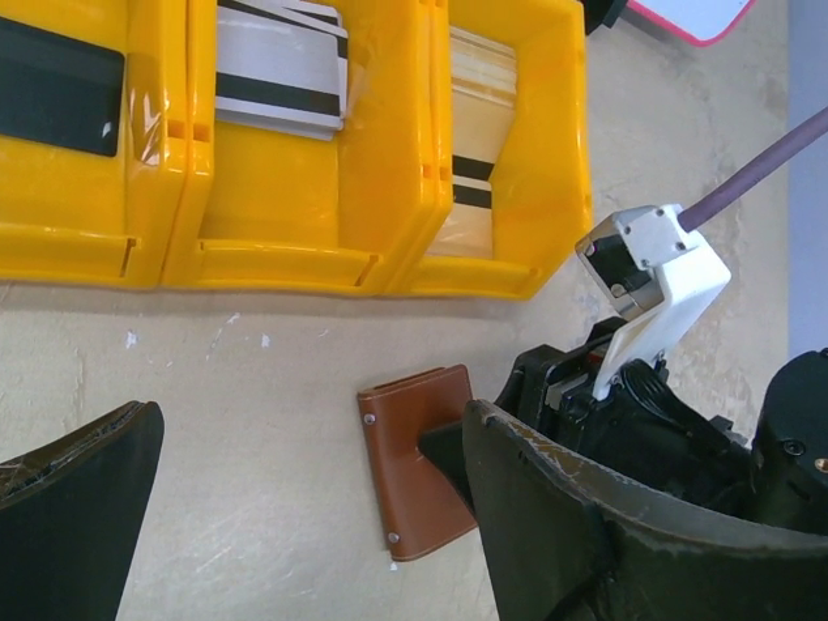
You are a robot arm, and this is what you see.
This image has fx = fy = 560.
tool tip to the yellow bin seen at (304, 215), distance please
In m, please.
About 0.196 m.

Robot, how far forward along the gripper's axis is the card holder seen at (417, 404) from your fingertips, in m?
Approx. 0.112 m.

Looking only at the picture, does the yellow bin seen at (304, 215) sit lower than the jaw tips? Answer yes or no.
No.

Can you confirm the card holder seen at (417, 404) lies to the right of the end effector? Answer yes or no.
Yes.

